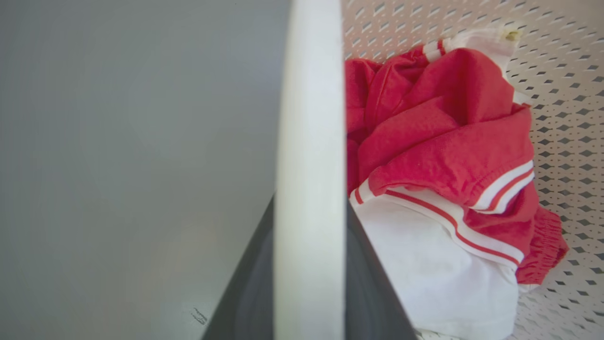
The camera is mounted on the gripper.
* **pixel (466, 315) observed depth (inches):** 5.6
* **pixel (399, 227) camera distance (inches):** 6.0
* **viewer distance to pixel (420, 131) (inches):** 5.3
